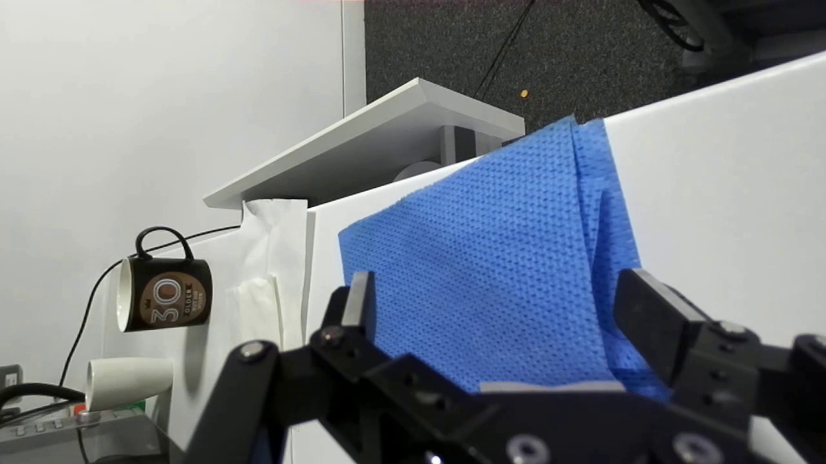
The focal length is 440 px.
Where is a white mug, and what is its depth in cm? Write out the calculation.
Position in the image: (124, 379)
Endpoints: (128, 358), (130, 403)
Size in pixels = √((130 − 128)² + (403 − 358)²) = 45 px
Real size ≈ 6.4 cm
Depth = focal length × real size / size in pixels = 440 × 6.4 / 45 = 62.6 cm
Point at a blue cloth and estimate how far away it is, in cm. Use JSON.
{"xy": [497, 252], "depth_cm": 20.8}
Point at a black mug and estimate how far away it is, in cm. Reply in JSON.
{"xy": [164, 284], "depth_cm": 52.0}
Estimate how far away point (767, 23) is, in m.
0.803
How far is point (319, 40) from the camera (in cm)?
180.1
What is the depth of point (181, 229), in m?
1.369
